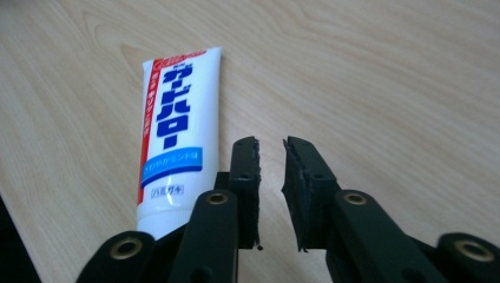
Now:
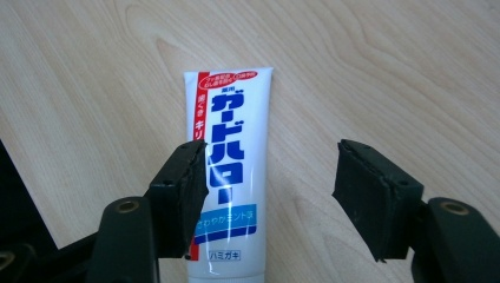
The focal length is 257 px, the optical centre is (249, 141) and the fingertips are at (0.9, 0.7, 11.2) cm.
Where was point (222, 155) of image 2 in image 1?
[169, 112]
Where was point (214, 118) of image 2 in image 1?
[164, 87]
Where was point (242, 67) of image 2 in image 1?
[193, 50]
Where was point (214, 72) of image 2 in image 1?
[167, 57]
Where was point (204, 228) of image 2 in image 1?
[149, 172]
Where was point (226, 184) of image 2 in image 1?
[171, 132]
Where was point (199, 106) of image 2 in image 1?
[152, 81]
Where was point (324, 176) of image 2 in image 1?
[279, 130]
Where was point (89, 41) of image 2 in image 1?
[62, 56]
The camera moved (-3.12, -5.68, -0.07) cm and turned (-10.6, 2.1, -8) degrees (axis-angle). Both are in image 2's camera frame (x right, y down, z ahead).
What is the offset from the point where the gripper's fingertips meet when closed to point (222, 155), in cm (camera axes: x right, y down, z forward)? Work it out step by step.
Same point in image 1: (169, 112)
Lens distortion: small
Without the rotation = (169, 112) rotated by (10.6, -2.1, 8) degrees = (163, 49)
Disparity in y = 49 - 155 = -106 px
Pixels from centre = 49 - 141 = -92 px
Depth = (focal length * move down - pixels from centre * move ahead) / disparity = (257 * (-5.68) - (-92) * (-0.07)) / (-106) = (-1459.76 - 6.44) / (-106) = -1466.2 / (-106) = 13.8 cm
Right of the camera = (x - centre x) * depth / focal length = (222 - 249) * 13.8 / 257 = -1.4 cm
Down from the camera = (y - centre y) * depth / focal length = (155 - 141) * 13.8 / 257 = 0.8 cm
Offset = (right, down, depth) - fingertips = (-1.4, 0.8, 13.8) - (0.9, 0.7, 11.2) = (-2.3, 0.1, 2.6) cm
Between the fingers? no
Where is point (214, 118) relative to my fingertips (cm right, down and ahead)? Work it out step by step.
Same point in image 1: (164, 87)
Lens distortion: small
Without the rotation = (164, 87) rotated by (10.6, -2.1, 8) degrees = (160, 21)
Disparity in y = 21 - 118 = -97 px
Pixels from centre = 21 - 141 = -120 px
Depth = (focal length * move down - pixels from centre * move ahead) / disparity = (257 * (-5.68) - (-120) * (-0.07)) / (-97) = (-1459.76 - 8.4) / (-97) = -1468.16 / (-97) = 15.1 cm
Right of the camera = (x - centre x) * depth / focal length = (214 - 249) * 15.1 / 257 = -2.1 cm
Down from the camera = (y - centre y) * depth / focal length = (118 - 141) * 15.1 / 257 = -1.4 cm
Offset = (right, down, depth) - fingertips = (-2.1, -1.4, 15.1) - (0.9, 0.7, 11.2) = (-3.0, -2.1, 3.9) cm
Between the fingers? no
